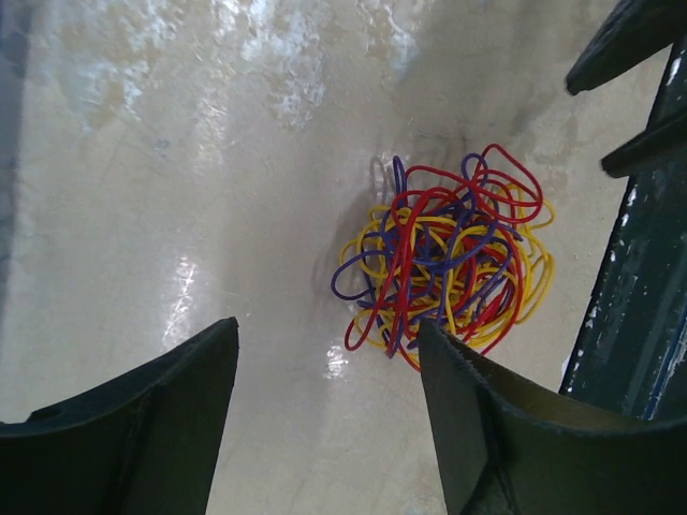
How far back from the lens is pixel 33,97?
16.9 centimetres
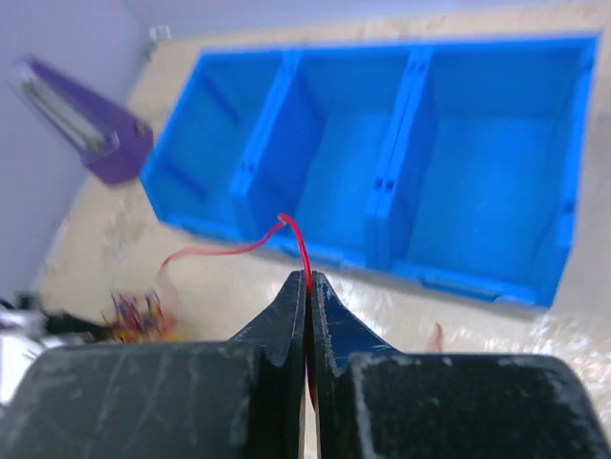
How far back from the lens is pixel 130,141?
60.2 centimetres
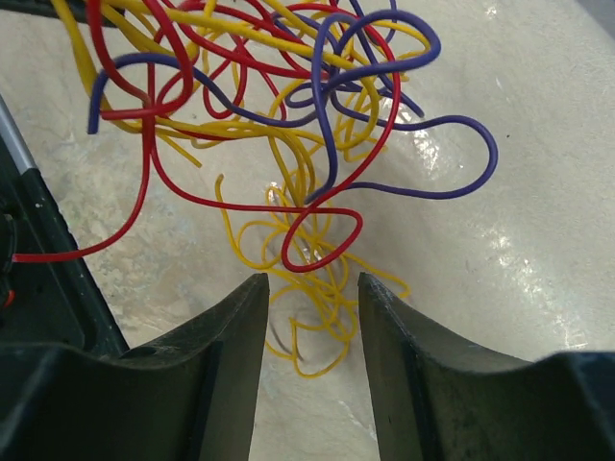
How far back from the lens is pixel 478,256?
17.5 centimetres
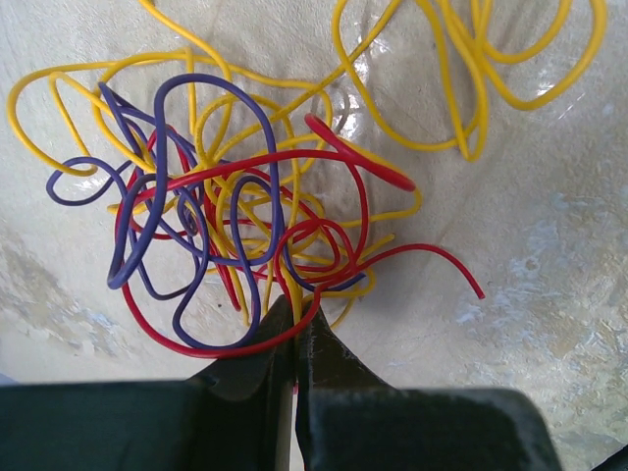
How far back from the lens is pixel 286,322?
11.1 centimetres
